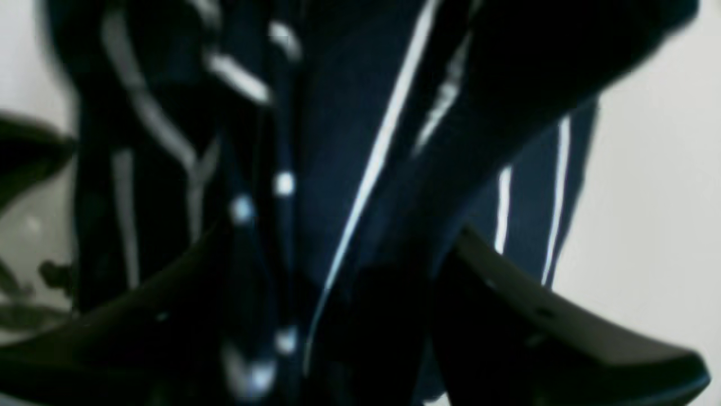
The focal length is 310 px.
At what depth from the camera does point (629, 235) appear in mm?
218

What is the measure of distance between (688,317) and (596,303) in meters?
0.10

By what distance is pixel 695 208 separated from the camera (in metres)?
0.23

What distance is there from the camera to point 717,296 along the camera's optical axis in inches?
9.70

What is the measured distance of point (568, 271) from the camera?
21.2cm

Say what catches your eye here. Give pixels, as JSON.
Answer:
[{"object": "striped cloth", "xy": [348, 170]}]

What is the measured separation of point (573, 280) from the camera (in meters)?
0.21

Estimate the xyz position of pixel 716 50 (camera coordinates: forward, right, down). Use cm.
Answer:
(19.8, 23.5, -10.1)

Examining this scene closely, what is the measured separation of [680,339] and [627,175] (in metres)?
0.17

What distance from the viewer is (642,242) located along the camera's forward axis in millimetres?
222

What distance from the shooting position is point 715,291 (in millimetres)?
245

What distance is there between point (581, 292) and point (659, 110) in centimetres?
13.3

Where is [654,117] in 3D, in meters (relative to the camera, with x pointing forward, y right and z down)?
(0.201, 0.193, -0.057)

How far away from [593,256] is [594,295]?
0.102ft

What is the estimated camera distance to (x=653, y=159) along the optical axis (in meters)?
0.21
